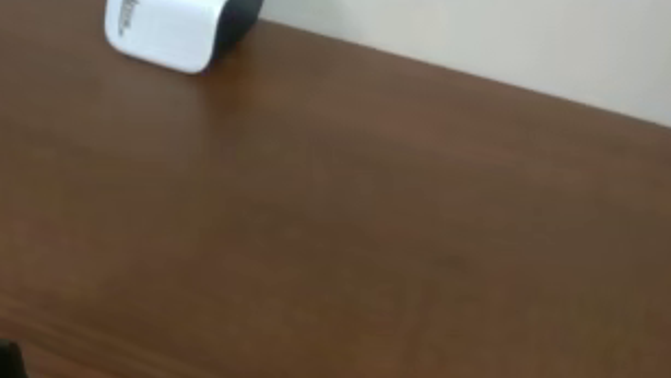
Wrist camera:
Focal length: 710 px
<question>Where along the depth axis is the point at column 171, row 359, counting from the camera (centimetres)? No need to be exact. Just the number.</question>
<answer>32</answer>
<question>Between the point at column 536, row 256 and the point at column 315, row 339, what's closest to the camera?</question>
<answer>point at column 315, row 339</answer>
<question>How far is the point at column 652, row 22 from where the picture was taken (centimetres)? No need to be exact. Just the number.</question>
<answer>56</answer>
